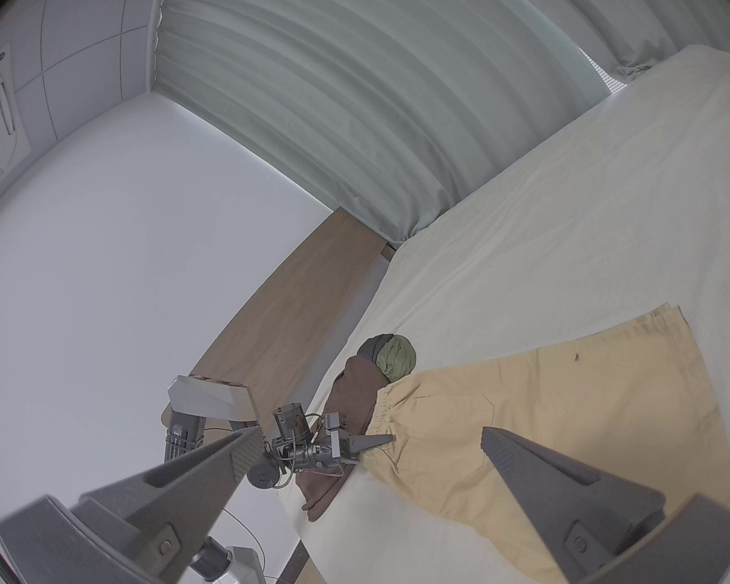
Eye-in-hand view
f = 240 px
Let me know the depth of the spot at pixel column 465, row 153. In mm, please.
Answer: Around 983 millimeters
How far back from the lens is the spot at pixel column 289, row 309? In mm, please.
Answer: Around 1094 millimeters
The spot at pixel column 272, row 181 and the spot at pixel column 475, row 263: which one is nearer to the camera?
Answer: The spot at pixel column 475, row 263
